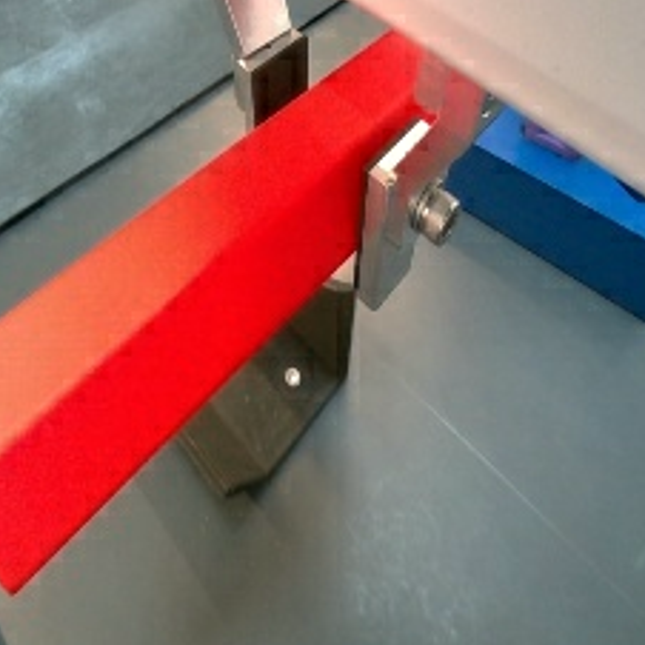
Measured from the camera, the closer of the surface at (181, 164) and the surface at (164, 215) is the surface at (164, 215).
The surface at (69, 109) and the surface at (186, 440) are 0.275 metres apart.
From the lens, the surface at (204, 392) is about 0.111 metres away.
The range from the camera to the surface at (49, 577) is 0.243 metres.
The distance from the camera to the surface at (152, 489) is 0.267 metres.
In camera coordinates, the surface at (69, 109) has a depth of 0.378 metres.
